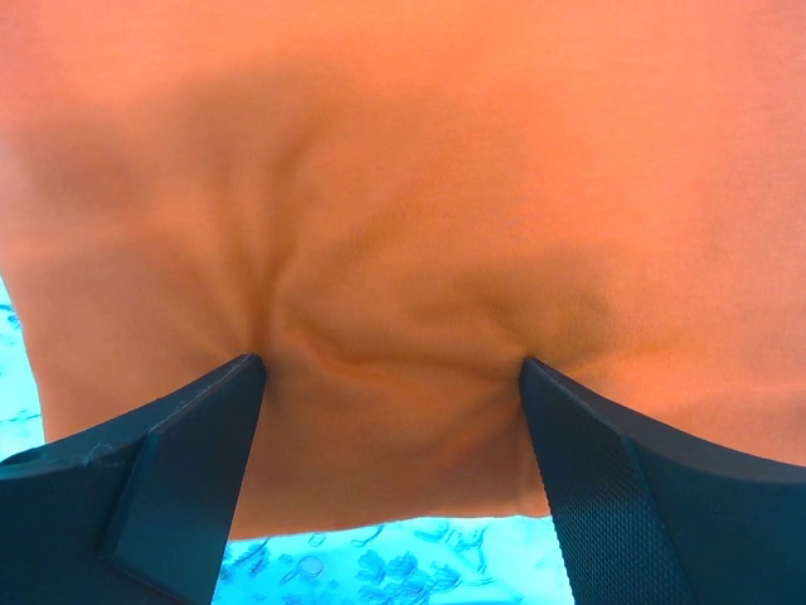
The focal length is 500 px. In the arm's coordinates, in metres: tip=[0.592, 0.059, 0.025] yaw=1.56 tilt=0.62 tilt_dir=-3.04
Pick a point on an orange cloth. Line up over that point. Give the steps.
Orange cloth: pixel (396, 201)
Where the gripper would land: (388, 366)
Error right in the image ≈ 0.002 m
Error up in the image ≈ 0.048 m
Image right, in the arm's axes = (cos(yaw), sin(yaw)) = (cos(1.56), sin(1.56)) = (0.011, 1.000)
Image up, in the arm's axes = (-sin(yaw), cos(yaw)) = (-1.000, 0.011)
Move = error right × image right + error up × image up = 0.002 × (0.011, 1.000) + 0.048 × (-1.000, 0.011) = (-0.048, 0.003) m
New position = tip + move = (0.592, 0.059) + (-0.048, 0.003) = (0.544, 0.062) m
Length of the move = √((-0.048)² + 0.003²) = 0.048 m
Lined up already (within 0.02 m)? 0.048 ≥ 0.02, so no
